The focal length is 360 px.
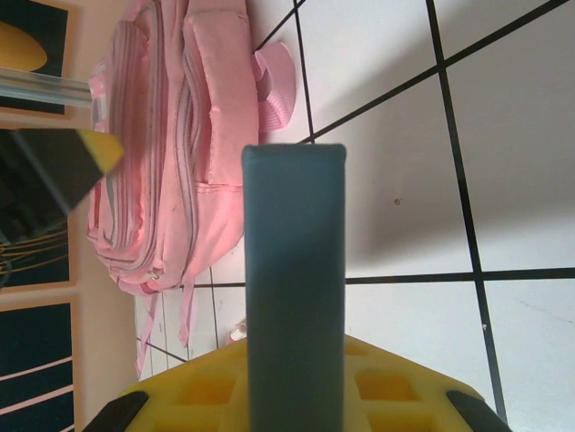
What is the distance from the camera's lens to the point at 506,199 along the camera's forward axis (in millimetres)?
149

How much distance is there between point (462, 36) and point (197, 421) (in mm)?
184

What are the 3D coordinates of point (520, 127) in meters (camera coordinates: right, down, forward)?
(0.094, -0.036, 0.145)

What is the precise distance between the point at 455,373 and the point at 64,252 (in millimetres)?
759

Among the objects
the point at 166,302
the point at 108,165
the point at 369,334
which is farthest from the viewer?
the point at 166,302

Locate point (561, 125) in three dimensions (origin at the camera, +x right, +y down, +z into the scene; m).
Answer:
(0.102, -0.034, 0.133)

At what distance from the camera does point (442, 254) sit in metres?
0.173

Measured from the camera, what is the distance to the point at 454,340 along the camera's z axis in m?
0.169

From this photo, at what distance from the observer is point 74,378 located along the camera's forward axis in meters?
0.694

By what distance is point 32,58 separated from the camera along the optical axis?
664 millimetres

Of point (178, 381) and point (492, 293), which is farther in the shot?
point (492, 293)

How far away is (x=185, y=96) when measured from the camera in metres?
0.272

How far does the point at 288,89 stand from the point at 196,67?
0.236 feet

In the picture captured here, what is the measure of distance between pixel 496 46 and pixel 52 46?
2.428 feet

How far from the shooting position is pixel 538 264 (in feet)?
0.459

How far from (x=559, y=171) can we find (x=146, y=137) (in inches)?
10.83

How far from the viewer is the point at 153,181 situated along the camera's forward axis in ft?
0.975

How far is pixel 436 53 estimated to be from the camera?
175mm

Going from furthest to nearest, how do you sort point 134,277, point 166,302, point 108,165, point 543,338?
point 166,302 > point 134,277 > point 108,165 > point 543,338

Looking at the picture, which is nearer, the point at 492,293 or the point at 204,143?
the point at 492,293

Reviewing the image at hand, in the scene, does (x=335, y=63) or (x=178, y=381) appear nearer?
(x=178, y=381)

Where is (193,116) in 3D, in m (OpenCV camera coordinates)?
(-0.071, -0.075, 0.272)

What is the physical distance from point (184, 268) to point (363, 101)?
0.222m
